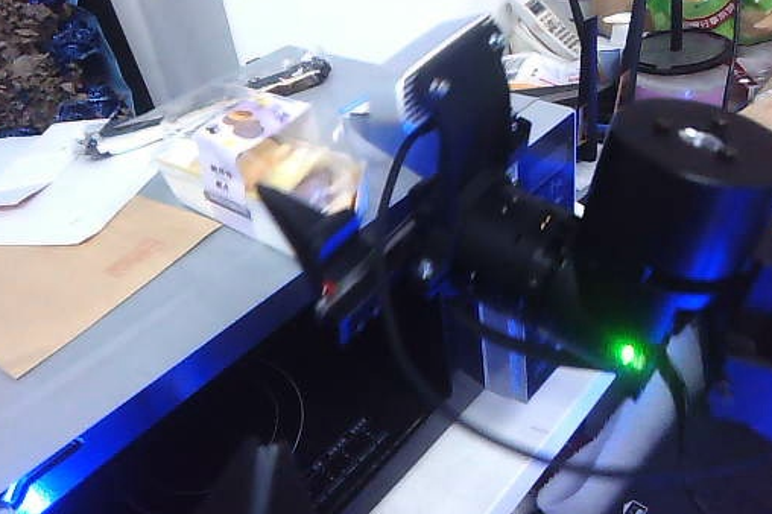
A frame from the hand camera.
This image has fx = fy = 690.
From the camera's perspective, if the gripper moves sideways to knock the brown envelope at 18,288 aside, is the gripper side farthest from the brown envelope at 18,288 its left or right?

right

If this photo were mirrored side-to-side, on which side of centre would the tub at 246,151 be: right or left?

right

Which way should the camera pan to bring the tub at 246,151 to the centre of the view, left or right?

left

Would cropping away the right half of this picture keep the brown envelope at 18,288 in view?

yes

